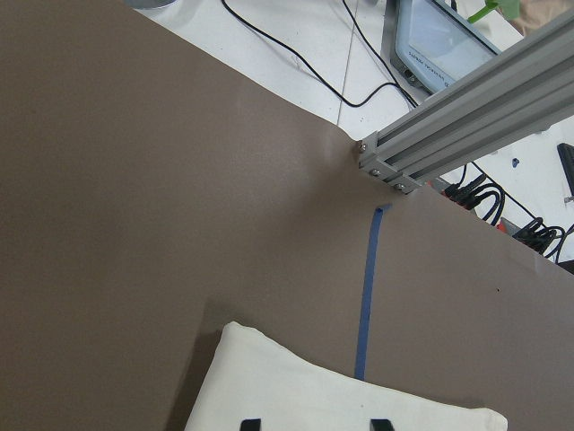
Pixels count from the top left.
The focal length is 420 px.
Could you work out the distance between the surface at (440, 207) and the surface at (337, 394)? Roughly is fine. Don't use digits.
Twenty-three centimetres.
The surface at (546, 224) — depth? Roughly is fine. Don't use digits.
Seventy-nine centimetres.
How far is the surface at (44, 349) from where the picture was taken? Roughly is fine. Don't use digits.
Twenty-two centimetres.
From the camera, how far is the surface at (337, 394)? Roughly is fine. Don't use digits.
Thirty-one centimetres.
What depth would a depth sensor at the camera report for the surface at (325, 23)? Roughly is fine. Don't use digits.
Sixty-one centimetres.
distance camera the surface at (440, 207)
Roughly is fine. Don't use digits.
Forty-five centimetres.
